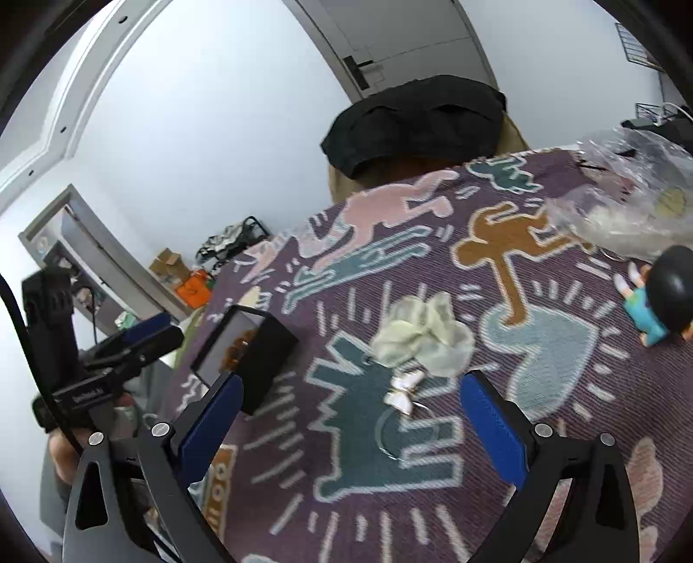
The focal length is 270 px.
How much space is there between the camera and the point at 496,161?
0.354 metres

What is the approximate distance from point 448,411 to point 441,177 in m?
0.359

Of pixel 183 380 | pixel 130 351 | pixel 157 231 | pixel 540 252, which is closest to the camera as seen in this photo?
pixel 130 351

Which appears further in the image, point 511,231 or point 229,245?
point 229,245

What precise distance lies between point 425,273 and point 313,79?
1531 mm

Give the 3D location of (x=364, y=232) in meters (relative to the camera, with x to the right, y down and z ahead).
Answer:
(0.021, -0.105, 0.422)

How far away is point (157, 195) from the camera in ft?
5.522

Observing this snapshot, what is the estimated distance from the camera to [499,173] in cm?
34.3

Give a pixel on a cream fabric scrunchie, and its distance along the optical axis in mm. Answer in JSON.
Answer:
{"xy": [427, 336], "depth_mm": 231}

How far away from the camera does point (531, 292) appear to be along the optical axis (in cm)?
21.5

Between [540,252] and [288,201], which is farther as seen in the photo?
[288,201]

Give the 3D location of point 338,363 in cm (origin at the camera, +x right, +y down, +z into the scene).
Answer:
(-1.3, 6.9, 27.7)

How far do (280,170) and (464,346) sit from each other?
1.758 m

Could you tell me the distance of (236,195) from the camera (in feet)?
5.723

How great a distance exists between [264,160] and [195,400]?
5.400ft

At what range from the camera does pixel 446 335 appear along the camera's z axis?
0.215 metres

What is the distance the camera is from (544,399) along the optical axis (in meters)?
0.153

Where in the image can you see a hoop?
(405, 396)

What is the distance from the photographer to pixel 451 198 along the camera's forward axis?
37.1 centimetres
